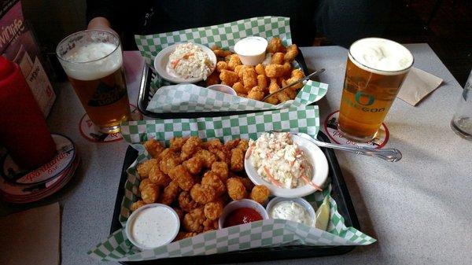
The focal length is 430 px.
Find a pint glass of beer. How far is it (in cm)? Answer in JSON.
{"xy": [371, 85], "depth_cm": 58.4}
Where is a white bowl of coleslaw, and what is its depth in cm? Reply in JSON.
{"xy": [286, 164], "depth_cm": 57.4}
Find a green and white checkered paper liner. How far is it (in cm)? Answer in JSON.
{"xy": [230, 233], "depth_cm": 47.4}
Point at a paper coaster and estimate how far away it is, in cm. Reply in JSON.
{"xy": [345, 141], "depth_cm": 65.9}
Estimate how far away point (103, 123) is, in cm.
65.9
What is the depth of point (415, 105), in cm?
72.2
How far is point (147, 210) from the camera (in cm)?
53.5
